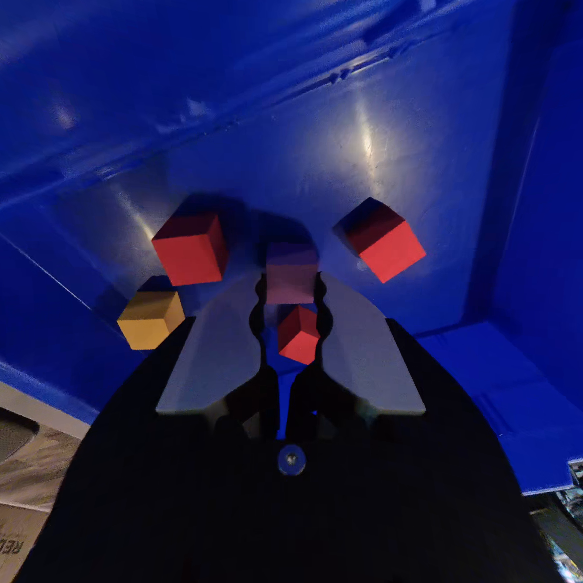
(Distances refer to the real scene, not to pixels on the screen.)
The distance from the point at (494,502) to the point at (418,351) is 4.0 cm.
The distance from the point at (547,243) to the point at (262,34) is 16.3 cm.
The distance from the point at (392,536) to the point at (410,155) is 13.7 cm.
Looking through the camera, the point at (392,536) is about 4.1 cm away.
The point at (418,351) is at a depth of 8.1 cm.
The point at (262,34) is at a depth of 8.8 cm.
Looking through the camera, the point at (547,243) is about 12.7 cm away.
